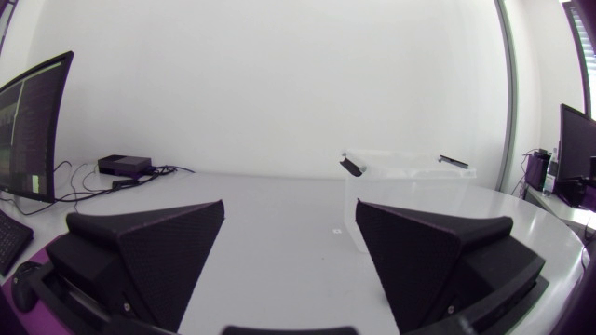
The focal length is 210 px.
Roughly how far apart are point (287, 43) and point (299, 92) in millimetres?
195

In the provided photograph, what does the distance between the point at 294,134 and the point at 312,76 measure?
0.226m

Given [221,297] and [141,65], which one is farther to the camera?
[141,65]

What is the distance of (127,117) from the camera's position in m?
0.726

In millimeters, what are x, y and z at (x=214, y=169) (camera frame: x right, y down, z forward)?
(-294, 71, 793)

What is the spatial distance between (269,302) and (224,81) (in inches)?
28.03

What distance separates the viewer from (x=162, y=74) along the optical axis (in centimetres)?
70.5

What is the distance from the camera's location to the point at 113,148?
74.6 centimetres

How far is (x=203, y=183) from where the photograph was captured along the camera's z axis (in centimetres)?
67.2

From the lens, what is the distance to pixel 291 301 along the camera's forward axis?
0.242 m

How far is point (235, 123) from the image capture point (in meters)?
0.763

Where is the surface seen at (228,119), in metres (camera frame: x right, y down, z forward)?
(-0.226, -0.120, 0.758)

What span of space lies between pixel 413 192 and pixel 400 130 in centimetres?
56.8

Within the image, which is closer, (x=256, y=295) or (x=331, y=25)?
(x=256, y=295)

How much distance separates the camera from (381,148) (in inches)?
31.87

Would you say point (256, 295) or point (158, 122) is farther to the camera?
point (158, 122)

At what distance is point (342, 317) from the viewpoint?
0.691 ft

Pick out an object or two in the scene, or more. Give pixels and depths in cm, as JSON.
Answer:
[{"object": "black box", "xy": [126, 166], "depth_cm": 61.9}, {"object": "container", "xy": [409, 181], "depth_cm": 30.6}]
